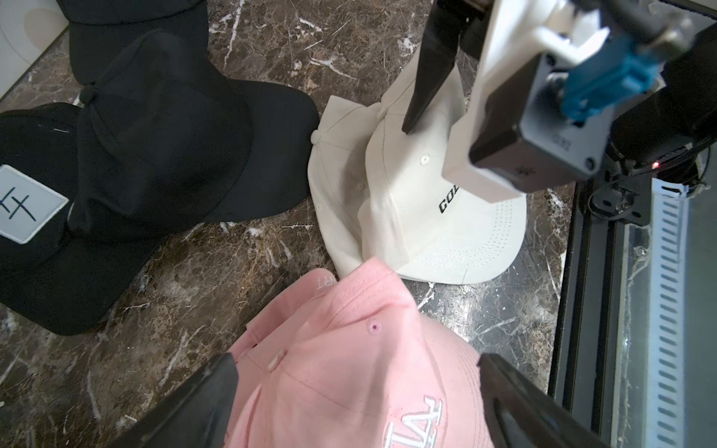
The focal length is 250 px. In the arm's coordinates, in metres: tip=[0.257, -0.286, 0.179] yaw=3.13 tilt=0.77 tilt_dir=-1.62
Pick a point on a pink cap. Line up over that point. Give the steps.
Pink cap: at (333, 310)
Going straight down, the gripper lands at: (352, 347)
Offset right in the picture ≈ -0.011 m
Offset up in the picture ≈ 0.018 m
Picture right, in the arm's axes = (cos(yaw), sin(yaw)) = (cos(3.13), sin(3.13)) = (-1.000, 0.012)
Picture up, in the arm's axes = (-sin(yaw), cos(yaw)) = (-0.012, -1.000)
Move = offset right × picture right + offset up × picture up = -0.011 × (-1.000, 0.012) + 0.018 × (-0.012, -1.000) = (0.011, -0.018) m
Goal = tip + move = (0.257, -0.286) + (0.011, -0.018) = (0.268, -0.304) m
Length of the move = √(0.011² + (-0.018)²) = 0.021 m
Lined up before moving (within 0.02 m)? 0.021 ≥ 0.02, so no
